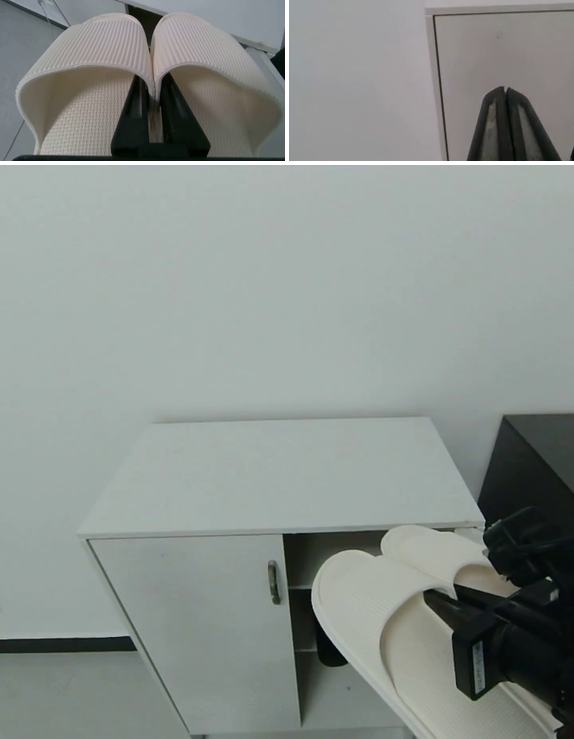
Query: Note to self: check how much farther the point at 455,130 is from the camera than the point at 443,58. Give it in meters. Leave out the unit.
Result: 0.096
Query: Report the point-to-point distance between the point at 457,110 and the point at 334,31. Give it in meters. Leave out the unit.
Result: 0.430
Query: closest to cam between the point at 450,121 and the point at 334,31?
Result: point at 450,121
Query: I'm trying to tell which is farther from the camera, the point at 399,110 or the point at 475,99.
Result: point at 399,110
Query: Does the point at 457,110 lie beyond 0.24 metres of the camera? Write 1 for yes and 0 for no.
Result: 1
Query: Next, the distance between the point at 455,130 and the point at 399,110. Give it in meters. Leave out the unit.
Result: 0.430
